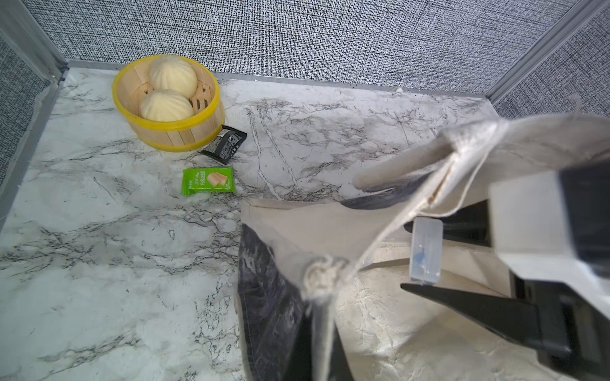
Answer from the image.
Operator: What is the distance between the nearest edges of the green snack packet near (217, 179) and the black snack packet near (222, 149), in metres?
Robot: 0.013 m
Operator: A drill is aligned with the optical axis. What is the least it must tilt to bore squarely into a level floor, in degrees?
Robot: 29°
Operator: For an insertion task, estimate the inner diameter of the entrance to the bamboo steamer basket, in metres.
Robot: 0.146 m
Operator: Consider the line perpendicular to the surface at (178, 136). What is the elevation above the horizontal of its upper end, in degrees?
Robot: 3°
